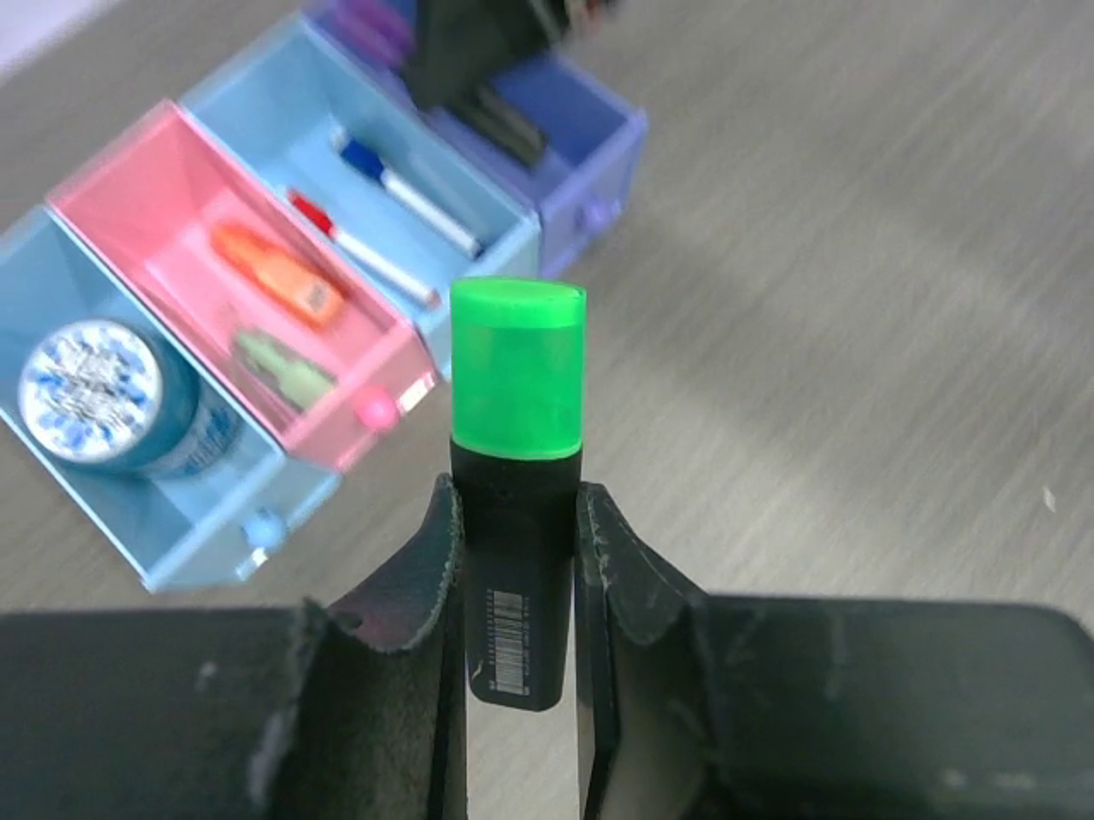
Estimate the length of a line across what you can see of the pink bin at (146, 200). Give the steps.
True size ~ 18.7 cm
Edges: (114, 144), (389, 430)
Size in pixels = sqrt((389 - 114)**2 + (430 - 144)**2) = 397 px
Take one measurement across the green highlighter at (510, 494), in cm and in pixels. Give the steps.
True size ~ 2.3 cm
Edges: (460, 494), (575, 494)
Size in pixels = 575 - 460 = 115 px
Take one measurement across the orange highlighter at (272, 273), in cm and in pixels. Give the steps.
True size ~ 2.4 cm
Edges: (261, 288), (289, 253)
Size in pixels = sqrt((289 - 261)**2 + (288 - 253)**2) = 45 px
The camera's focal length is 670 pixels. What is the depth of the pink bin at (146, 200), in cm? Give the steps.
Distance from the camera = focal length * true size / size in pixels = 670 * 18.7 / 397 = 31.6 cm
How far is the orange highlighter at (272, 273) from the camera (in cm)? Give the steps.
Distance from the camera = focal length * true size / size in pixels = 670 * 2.4 / 45 = 35.7 cm
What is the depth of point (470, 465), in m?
0.131
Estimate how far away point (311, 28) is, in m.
0.330
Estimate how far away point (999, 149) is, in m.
0.407
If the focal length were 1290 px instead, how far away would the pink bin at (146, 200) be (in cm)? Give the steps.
Distance from the camera = focal length * true size / size in pixels = 1290 * 18.7 / 397 = 60.8 cm
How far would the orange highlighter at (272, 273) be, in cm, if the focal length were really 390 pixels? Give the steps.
Distance from the camera = focal length * true size / size in pixels = 390 * 2.4 / 45 = 20.8 cm
